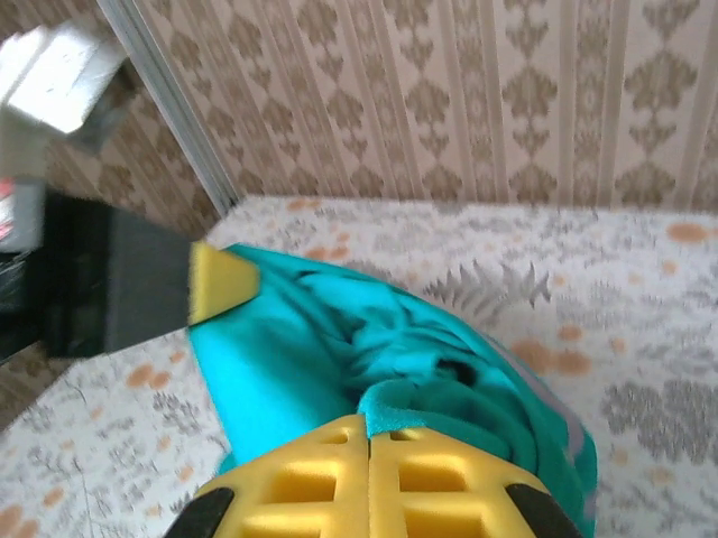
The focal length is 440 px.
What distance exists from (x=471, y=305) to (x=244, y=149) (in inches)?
22.43

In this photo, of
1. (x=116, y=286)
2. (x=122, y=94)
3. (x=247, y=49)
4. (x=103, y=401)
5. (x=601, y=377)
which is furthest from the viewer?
(x=247, y=49)

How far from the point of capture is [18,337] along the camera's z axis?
0.486 feet

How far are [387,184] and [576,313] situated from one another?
396 mm

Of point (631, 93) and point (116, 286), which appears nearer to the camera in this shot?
point (116, 286)

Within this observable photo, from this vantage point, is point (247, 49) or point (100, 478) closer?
point (100, 478)

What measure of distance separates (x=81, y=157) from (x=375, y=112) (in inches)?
19.23

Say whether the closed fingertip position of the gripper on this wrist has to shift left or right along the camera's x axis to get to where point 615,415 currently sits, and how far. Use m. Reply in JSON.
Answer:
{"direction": "right", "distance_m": 0.226}

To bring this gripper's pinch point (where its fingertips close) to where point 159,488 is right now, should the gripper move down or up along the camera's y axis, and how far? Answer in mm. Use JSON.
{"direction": "down", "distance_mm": 199}

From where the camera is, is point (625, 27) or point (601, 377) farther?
point (625, 27)

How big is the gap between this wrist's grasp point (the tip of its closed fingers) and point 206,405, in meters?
0.495

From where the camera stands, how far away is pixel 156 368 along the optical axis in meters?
0.606

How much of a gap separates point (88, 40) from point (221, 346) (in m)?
0.130

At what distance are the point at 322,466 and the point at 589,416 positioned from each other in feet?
1.315

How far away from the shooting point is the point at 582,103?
1.776 feet

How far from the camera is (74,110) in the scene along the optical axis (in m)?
0.166

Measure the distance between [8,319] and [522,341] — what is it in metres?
0.446

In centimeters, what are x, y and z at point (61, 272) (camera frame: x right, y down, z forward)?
(-11.0, 0.2, 15.8)

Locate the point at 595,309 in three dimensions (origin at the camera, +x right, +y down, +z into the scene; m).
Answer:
(0.256, 0.045, 0.478)

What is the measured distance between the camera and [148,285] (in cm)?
17.3

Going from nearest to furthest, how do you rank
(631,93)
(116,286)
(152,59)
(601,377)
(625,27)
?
1. (116,286)
2. (601,377)
3. (625,27)
4. (631,93)
5. (152,59)

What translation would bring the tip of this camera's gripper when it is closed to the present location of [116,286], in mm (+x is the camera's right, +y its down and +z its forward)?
(-95, -29, 73)

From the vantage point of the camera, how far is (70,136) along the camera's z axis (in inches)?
6.59

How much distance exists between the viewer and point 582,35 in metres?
0.493

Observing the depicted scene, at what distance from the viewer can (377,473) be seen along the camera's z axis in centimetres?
6.7

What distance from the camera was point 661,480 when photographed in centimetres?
34.3

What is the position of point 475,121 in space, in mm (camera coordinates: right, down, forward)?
(160, -209, 620)
